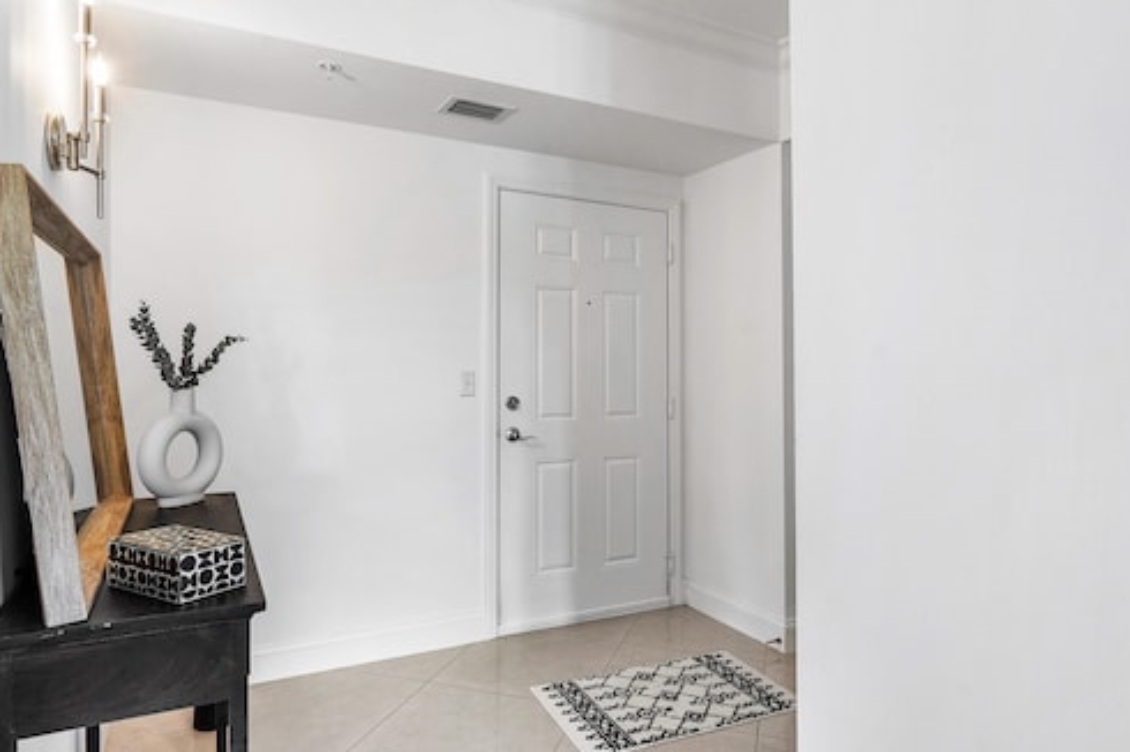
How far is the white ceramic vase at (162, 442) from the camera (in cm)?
191.7
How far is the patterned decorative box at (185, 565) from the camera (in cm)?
120.8
